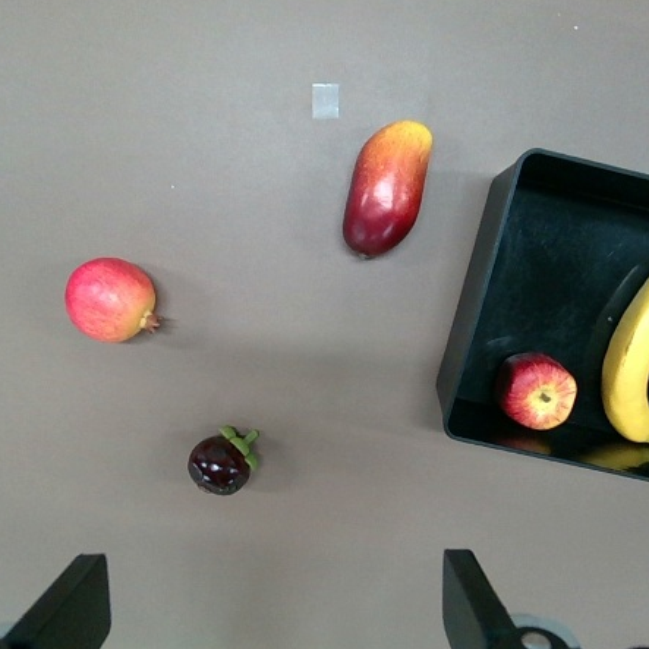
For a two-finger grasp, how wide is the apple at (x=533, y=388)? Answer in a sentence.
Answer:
The true width of the apple at (x=533, y=388) is 2.8 in.
